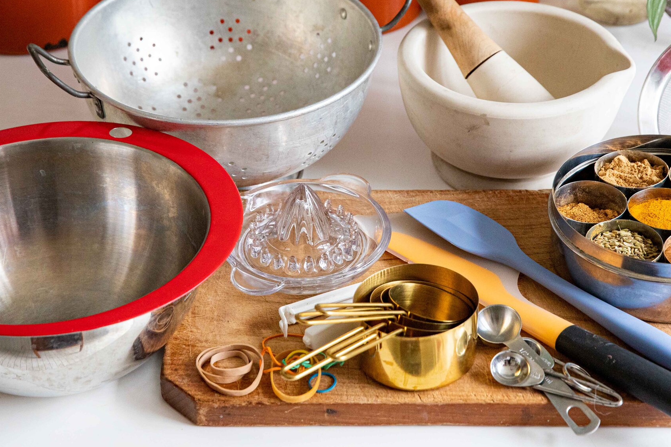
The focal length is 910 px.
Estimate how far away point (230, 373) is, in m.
0.700
